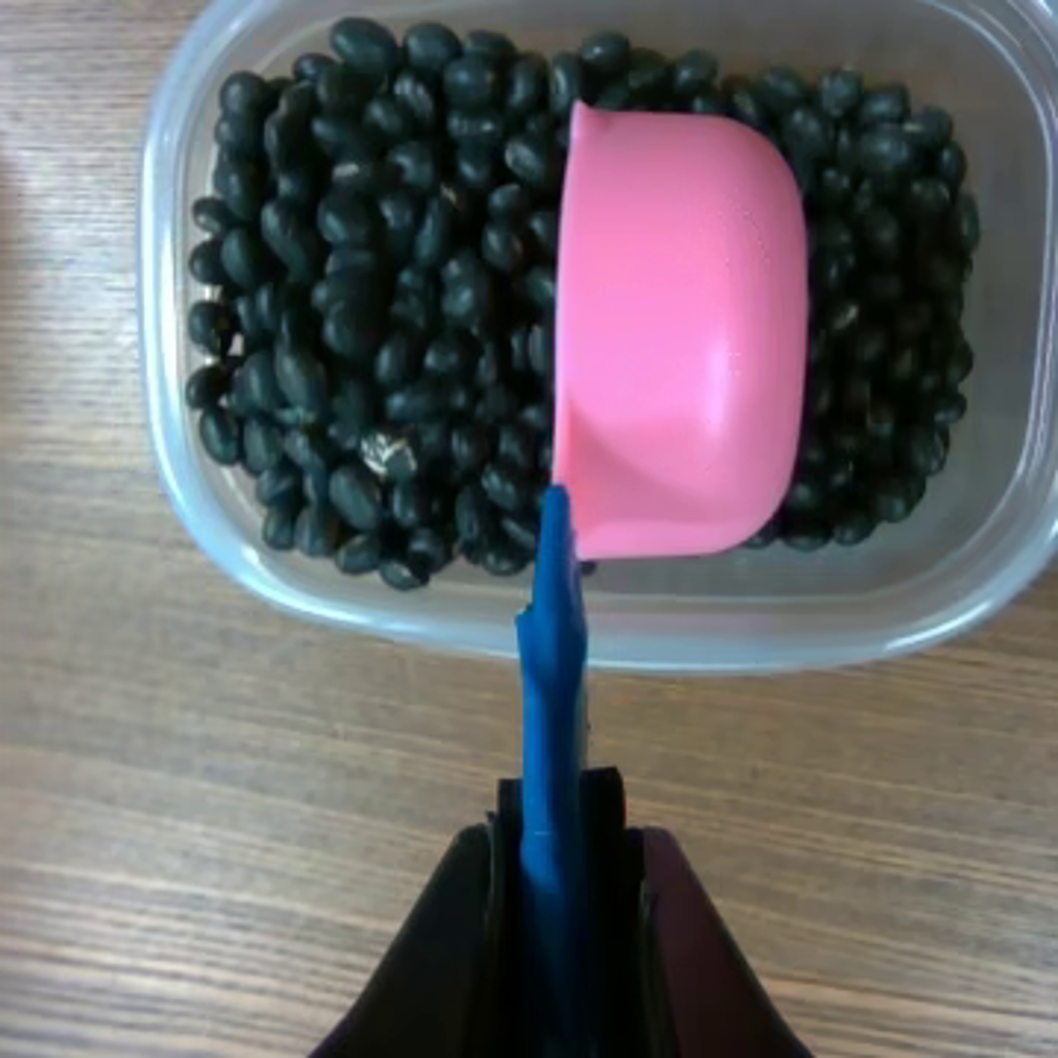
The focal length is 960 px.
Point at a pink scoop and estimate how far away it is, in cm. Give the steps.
Location: (683, 298)
Opposite edges: (555, 329), (802, 340)
Apparent size = sqrt((802 - 555)^2 + (340 - 329)^2) = 247 px
Actual size ≈ 3.6 cm
Depth = focal length * actual size / apparent size = 960 * 3.6 / 247 = 14.0 cm
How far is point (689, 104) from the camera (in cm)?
17.2
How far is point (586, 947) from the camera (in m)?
0.076
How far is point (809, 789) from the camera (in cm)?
23.1
